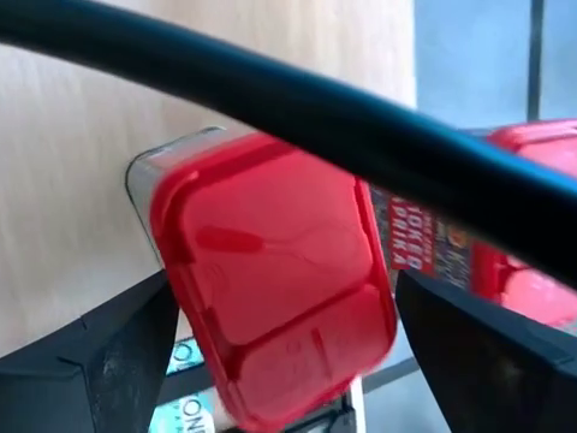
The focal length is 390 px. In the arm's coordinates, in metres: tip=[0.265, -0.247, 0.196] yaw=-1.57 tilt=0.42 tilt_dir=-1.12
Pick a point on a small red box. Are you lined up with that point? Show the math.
Small red box: pixel (271, 283)
Spot straight below the gripper: (290, 284)
Error right in the image ≈ -0.013 m
Error up in the image ≈ 0.007 m
Image right, in the arm's axes = (cos(yaw), sin(yaw)) = (cos(-1.57), sin(-1.57)) = (0.001, -1.000)
Image up, in the arm's axes = (-sin(yaw), cos(yaw)) = (1.000, 0.001)
Move = error right × image right + error up × image up = -0.013 × (0.001, -1.000) + 0.007 × (1.000, 0.001) = (0.007, 0.013) m
New position = tip + move = (0.265, -0.247) + (0.007, 0.013) = (0.272, -0.234) m
Length of the move = √(0.007² + 0.013²) = 0.015 m
Lined up (within 0.02 m)? 0.015 < 0.02, so yes
